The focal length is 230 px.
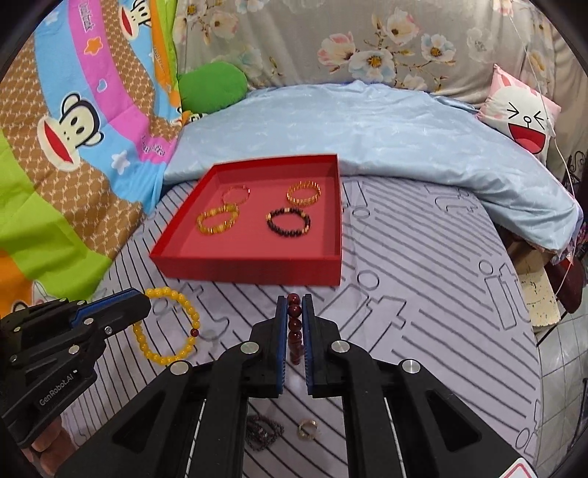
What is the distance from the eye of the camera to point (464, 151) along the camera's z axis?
0.398 meters

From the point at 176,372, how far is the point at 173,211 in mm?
414

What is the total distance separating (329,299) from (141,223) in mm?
427

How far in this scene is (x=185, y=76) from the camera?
2.429ft

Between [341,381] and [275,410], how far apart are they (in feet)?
0.485

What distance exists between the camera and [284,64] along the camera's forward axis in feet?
2.702

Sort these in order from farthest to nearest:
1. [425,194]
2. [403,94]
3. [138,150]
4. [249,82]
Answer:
[249,82]
[403,94]
[138,150]
[425,194]

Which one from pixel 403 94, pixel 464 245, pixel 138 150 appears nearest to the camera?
pixel 464 245

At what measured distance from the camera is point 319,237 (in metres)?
0.302

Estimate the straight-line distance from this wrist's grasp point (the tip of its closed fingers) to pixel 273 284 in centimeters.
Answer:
12.9

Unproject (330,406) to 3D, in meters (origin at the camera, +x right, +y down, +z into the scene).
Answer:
(0.031, 0.141, 0.165)

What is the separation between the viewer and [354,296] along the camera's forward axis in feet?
0.778

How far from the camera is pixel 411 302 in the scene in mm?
220

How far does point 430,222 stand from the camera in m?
0.296

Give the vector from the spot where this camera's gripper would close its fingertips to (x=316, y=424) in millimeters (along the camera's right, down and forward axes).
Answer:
(18, 118, 25)

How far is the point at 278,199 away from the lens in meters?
0.373

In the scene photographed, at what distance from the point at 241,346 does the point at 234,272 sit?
177 mm

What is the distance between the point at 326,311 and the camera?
23.0cm

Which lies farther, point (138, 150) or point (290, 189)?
point (138, 150)

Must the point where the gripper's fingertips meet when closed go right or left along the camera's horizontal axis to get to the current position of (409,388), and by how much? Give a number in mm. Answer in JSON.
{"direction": "right", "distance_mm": 35}

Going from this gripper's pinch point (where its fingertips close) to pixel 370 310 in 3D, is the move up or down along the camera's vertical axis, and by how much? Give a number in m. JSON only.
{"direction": "down", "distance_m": 0.030}

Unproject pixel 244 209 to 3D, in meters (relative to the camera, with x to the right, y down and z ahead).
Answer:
(-0.084, -0.064, 0.369)

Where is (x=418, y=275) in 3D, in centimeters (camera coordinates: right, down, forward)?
(14.5, 3.4, 24.1)

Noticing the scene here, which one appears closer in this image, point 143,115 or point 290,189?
point 290,189

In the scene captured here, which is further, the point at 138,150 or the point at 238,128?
the point at 238,128

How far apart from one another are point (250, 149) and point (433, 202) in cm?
38.4

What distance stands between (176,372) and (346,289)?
0.208 metres
